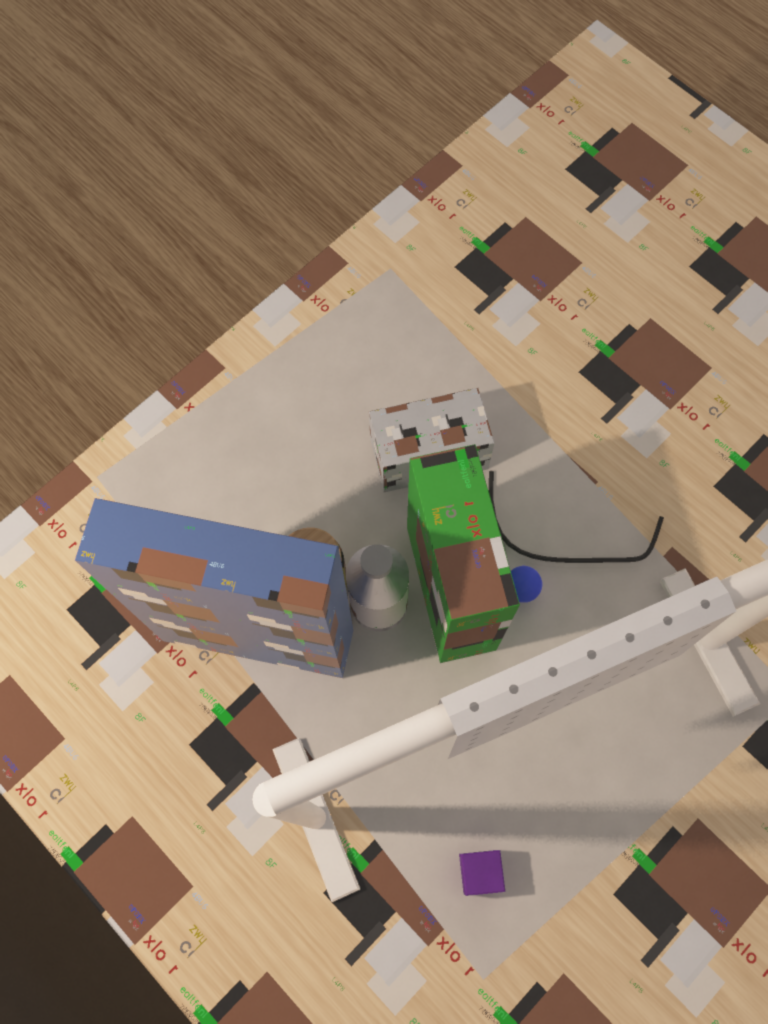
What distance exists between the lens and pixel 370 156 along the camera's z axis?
2306 millimetres

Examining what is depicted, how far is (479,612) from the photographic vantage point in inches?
33.86

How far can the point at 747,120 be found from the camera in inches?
91.74

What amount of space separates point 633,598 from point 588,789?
0.691 feet

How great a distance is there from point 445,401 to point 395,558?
0.211m

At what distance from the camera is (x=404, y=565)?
96.1cm

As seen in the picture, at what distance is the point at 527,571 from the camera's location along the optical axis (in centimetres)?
105.0

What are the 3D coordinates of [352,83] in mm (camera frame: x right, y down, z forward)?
(-76, -1031, 2376)

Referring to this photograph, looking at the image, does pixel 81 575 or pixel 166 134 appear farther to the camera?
pixel 166 134

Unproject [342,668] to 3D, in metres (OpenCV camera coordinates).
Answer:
(-0.043, 0.162, 1.024)

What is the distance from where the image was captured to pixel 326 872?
3.208 feet

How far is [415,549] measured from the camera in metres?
1.055

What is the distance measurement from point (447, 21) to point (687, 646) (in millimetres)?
2142

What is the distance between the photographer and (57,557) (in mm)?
1099

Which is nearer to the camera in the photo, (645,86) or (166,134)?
(645,86)

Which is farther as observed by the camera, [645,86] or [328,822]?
[645,86]

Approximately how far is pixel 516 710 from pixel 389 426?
1.584 ft
